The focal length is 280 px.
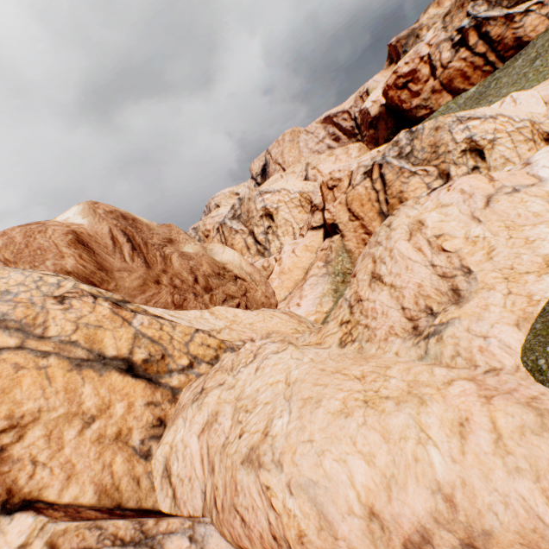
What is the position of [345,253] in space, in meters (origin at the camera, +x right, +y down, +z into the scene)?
(5.96, -1.77, 23.11)

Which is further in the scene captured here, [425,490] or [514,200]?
[514,200]

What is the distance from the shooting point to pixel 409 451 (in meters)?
3.02

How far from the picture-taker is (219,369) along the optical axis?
689 cm

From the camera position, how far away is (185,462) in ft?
17.1

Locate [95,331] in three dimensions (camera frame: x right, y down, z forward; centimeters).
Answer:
(-461, 145, 712)

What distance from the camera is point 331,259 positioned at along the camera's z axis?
899 inches

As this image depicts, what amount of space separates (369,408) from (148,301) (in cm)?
1150

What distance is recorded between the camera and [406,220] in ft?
20.1

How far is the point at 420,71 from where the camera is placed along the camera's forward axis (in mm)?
50355

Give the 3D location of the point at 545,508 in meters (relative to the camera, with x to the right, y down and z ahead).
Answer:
(2.37, 2.04, 2.40)

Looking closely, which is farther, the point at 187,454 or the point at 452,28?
the point at 452,28

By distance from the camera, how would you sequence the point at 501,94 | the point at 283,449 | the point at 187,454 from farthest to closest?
the point at 501,94 > the point at 187,454 > the point at 283,449

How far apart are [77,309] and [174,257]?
26.1ft

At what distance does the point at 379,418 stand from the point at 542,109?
29.6m

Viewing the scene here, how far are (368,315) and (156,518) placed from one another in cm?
500

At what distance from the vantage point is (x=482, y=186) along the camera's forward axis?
5725 mm

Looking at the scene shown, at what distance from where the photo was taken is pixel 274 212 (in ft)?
129

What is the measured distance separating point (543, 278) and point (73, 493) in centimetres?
819

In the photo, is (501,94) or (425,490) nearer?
(425,490)

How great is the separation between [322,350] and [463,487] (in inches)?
124

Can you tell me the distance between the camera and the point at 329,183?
26.2 metres

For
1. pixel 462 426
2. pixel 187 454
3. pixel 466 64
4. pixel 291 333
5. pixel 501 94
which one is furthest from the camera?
pixel 466 64
